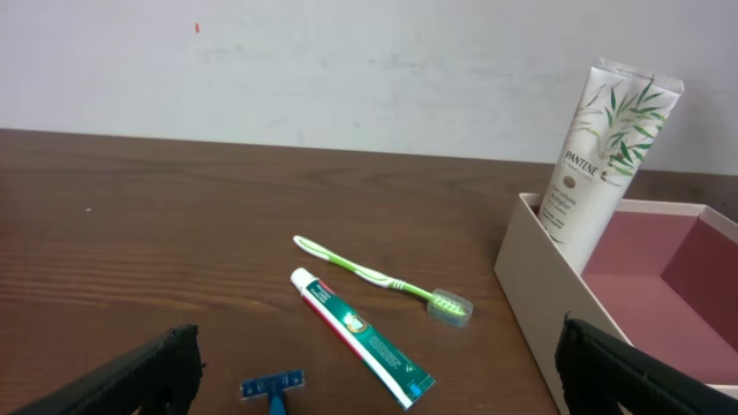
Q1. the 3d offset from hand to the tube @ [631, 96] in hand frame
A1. 171 mm right, 31 mm up, 180 mm forward.

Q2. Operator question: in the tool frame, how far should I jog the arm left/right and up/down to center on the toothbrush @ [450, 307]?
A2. 68 mm right, 143 mm down.

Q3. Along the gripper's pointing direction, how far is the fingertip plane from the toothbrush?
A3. 177 mm.

